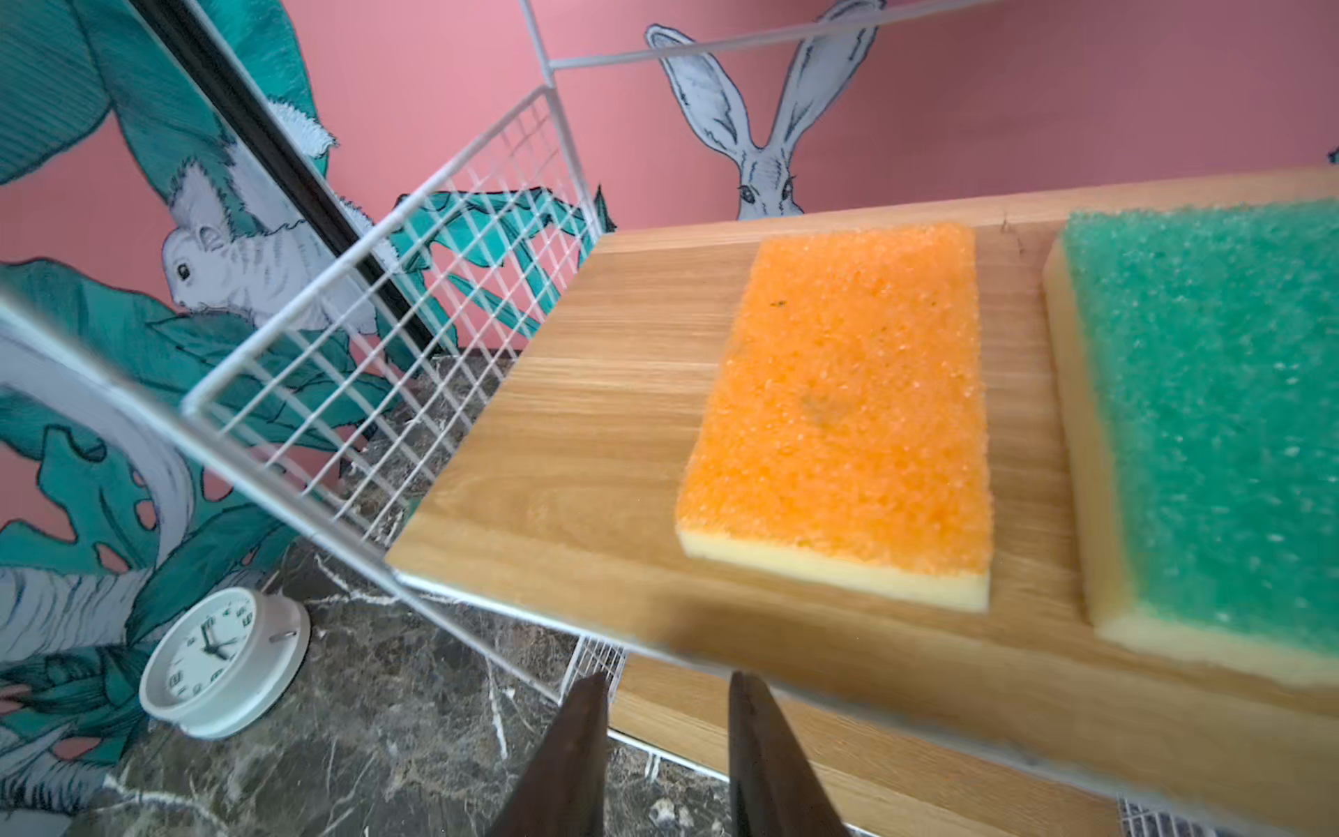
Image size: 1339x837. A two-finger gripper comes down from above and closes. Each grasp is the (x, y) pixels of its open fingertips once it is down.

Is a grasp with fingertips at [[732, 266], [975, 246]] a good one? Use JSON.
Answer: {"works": false, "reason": "slips"}

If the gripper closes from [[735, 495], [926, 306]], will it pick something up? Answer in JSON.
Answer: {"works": false, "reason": "too_narrow"}

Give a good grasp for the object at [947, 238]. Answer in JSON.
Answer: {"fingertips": [[699, 384], [1018, 404]]}

